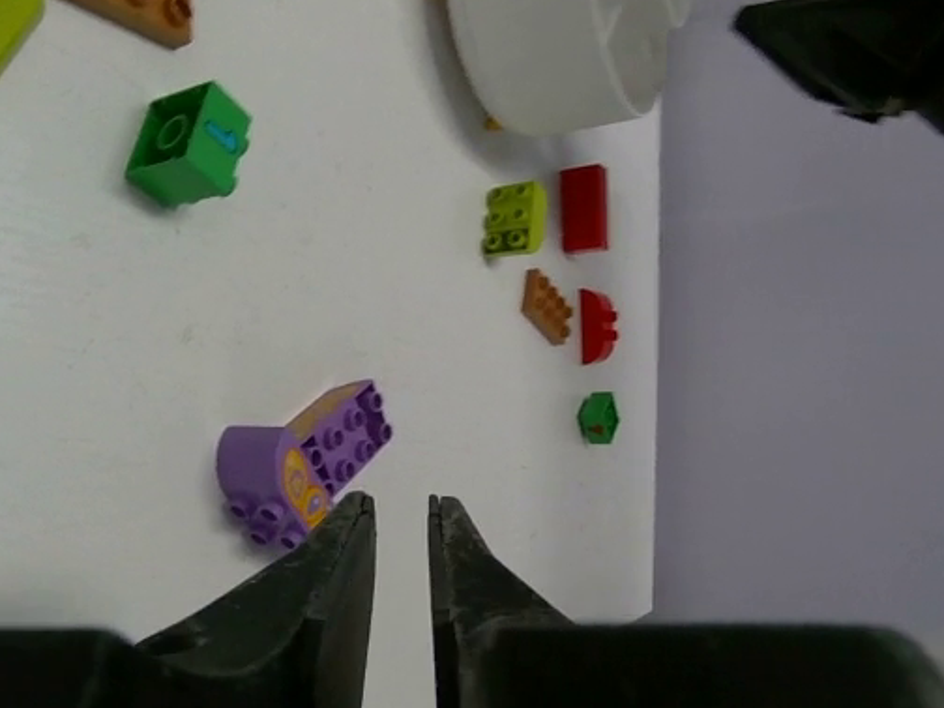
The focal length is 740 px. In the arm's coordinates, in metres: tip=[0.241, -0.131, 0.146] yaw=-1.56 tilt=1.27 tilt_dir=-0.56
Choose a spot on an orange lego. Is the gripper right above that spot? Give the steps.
Orange lego: pixel (544, 304)
Spot straight below the gripper: (18, 497)
Gap right in the picture ≈ 0.363 m
Gap up in the picture ≈ 0.125 m
Picture right, in the arm's axes = (cos(yaw), sin(yaw)) = (cos(-1.56), sin(-1.56)) = (0.011, -1.000)
Picture up, in the arm's axes = (-sin(yaw), cos(yaw)) = (1.000, 0.011)
Move = gap right * picture right + gap up * picture up = 0.363 * (0.011, -1.000) + 0.125 * (1.000, 0.011) = (0.129, -0.362) m
Target = tip + move = (0.241, -0.131) + (0.129, -0.362) = (0.370, -0.493) m
Distance to move = sqrt(0.129^2 + (-0.362)^2) = 0.384 m
Lined up (within 0.02 m)? 0.384 >= 0.02, so no
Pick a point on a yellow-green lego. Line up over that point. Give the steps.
Yellow-green lego: pixel (514, 223)
Spot straight below the gripper: (18, 497)
Gap right in the picture ≈ 0.290 m
Gap up in the picture ≈ 0.161 m
Picture right, in the arm's axes = (cos(yaw), sin(yaw)) = (cos(-1.56), sin(-1.56)) = (0.011, -1.000)
Picture up, in the arm's axes = (-sin(yaw), cos(yaw)) = (1.000, 0.011)
Move = gap right * picture right + gap up * picture up = 0.290 * (0.011, -1.000) + 0.161 * (1.000, 0.011) = (0.164, -0.288) m
Target = tip + move = (0.241, -0.131) + (0.164, -0.288) = (0.405, -0.419) m
Distance to move = sqrt(0.164^2 + (-0.288)^2) = 0.331 m
Lined up already (within 0.02 m)? 0.331 >= 0.02, so no
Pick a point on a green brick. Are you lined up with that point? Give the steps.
Green brick: pixel (190, 148)
Spot straight below the gripper: (18, 497)
Gap right in the picture ≈ 0.031 m
Gap up in the picture ≈ 0.110 m
Picture right, in the arm's axes = (cos(yaw), sin(yaw)) = (cos(-1.56), sin(-1.56)) = (0.011, -1.000)
Picture up, in the arm's axes = (-sin(yaw), cos(yaw)) = (1.000, 0.011)
Move = gap right * picture right + gap up * picture up = 0.031 * (0.011, -1.000) + 0.110 * (1.000, 0.011) = (0.110, -0.030) m
Target = tip + move = (0.241, -0.131) + (0.110, -0.030) = (0.351, -0.161) m
Distance to move = sqrt(0.110^2 + (-0.030)^2) = 0.114 m
Lined up (within 0.02 m)? 0.114 >= 0.02, so no
